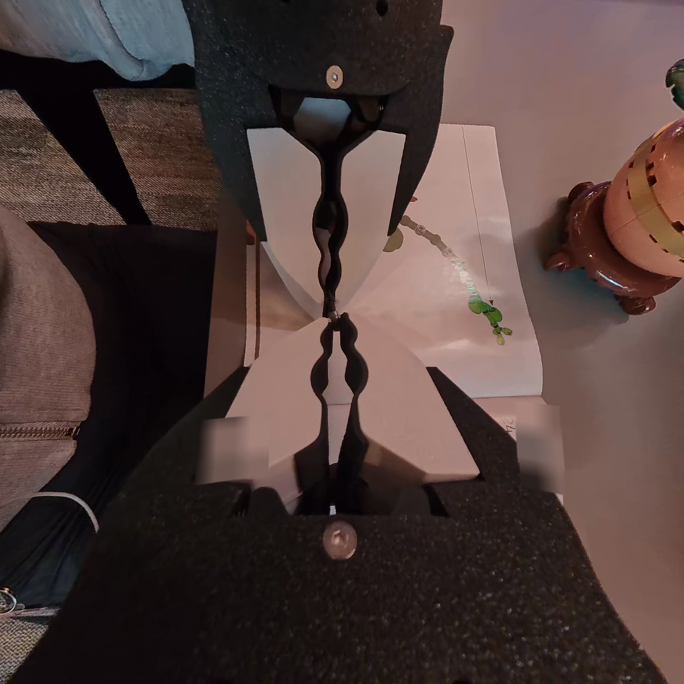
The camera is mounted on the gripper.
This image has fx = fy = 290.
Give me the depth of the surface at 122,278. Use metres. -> 0.278
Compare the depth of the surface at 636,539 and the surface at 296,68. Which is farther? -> surface at 636,539
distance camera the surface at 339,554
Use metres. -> 0.053
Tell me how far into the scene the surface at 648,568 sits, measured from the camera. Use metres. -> 0.162
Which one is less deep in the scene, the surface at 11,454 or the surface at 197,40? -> surface at 197,40
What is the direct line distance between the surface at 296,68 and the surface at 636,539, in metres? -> 0.283
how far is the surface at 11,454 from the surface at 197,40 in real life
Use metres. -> 0.225
